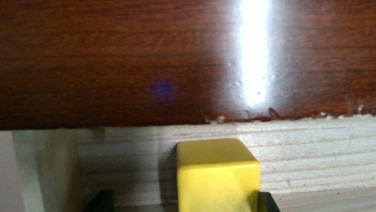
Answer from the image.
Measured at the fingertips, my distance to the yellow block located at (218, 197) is 2.8 cm.
